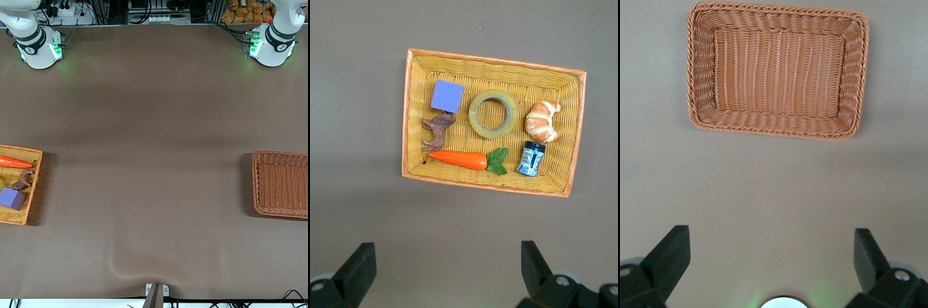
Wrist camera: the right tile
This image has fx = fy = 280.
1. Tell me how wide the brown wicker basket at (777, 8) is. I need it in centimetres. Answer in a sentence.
The width across the brown wicker basket at (777, 8) works out to 24.6 centimetres.
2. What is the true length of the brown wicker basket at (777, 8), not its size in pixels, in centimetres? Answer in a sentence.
The length of the brown wicker basket at (777, 8) is about 34.8 centimetres.
